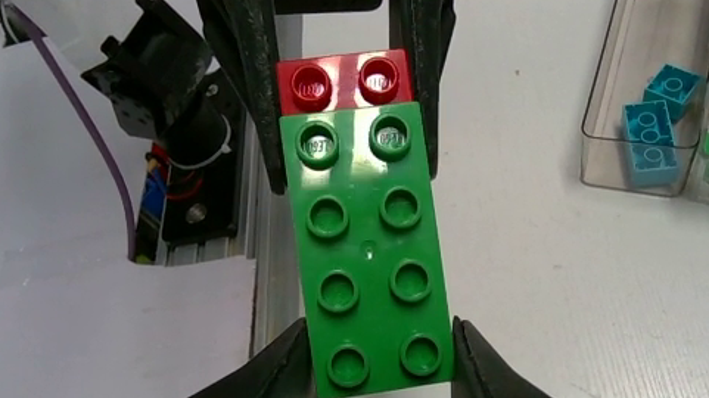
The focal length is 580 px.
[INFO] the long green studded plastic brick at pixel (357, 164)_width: 0.031 m
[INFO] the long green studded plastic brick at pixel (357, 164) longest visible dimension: 0.063 m
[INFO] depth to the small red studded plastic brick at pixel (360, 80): 0.139 m
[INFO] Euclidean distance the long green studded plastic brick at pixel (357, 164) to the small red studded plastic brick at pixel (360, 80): 0.023 m
